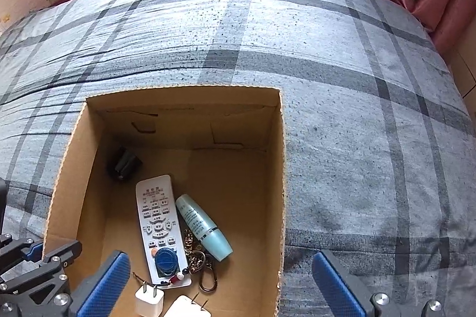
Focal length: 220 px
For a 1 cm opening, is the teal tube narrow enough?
Nope.
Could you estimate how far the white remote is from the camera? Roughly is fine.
25 cm.
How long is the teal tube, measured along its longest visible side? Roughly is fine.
9 cm.
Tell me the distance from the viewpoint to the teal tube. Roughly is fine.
24 cm.
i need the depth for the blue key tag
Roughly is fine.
23 cm.
